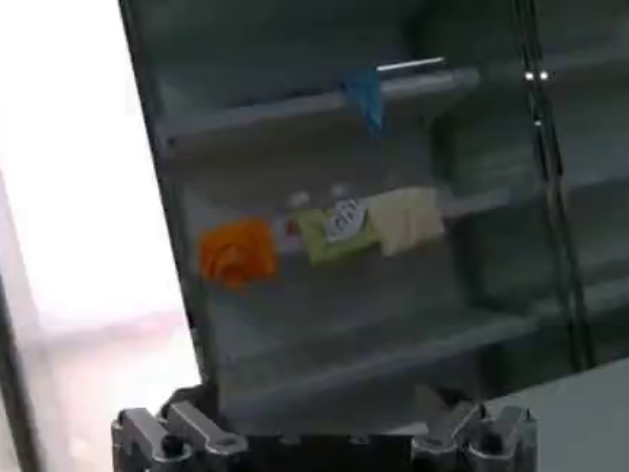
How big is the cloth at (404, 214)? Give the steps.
Real span: about 15.3 cm
Edges: (398, 190), (413, 247)
Apparent span = sqrt((413 - 398)^2 + (247 - 190)^2) = 59 px
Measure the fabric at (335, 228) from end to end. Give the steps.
Real span: about 18.2 cm
Edges: (302, 240), (368, 218)
Apparent span = sqrt((368 - 302)^2 + (240 - 218)^2) = 70 px
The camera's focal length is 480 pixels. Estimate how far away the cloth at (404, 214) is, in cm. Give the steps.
Distance = focal length * real span / apparent span = 480 * 15.3 / 59 = 124.5 cm
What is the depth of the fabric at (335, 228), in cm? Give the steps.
Distance = focal length * real span / apparent span = 480 * 18.2 / 70 = 124.8 cm
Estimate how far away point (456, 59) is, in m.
1.431
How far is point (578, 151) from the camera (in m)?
1.765
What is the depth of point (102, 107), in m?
1.664
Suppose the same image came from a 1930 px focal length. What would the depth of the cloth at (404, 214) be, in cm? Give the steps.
Distance = focal length * real span / apparent span = 1930 * 15.3 / 59 = 500.5 cm
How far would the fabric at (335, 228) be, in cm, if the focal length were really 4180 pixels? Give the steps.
Distance = focal length * real span / apparent span = 4180 * 18.2 / 70 = 1086.8 cm
